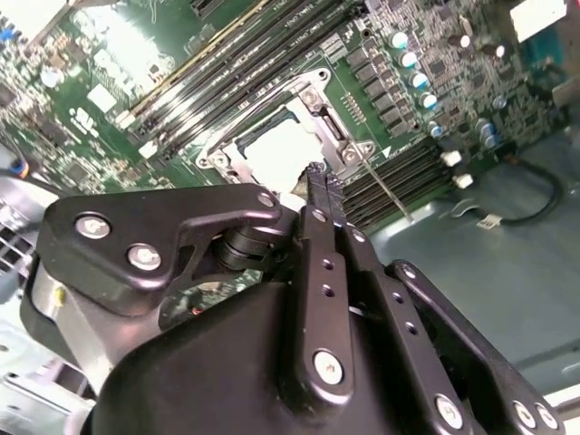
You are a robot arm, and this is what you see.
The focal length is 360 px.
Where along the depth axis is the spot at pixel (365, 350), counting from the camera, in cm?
8
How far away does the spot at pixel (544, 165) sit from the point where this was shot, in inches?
9
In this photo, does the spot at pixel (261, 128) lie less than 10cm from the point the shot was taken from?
no
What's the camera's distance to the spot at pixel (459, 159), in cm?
22
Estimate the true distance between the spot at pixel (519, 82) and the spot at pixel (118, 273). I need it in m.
0.25
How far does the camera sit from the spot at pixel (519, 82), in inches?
8
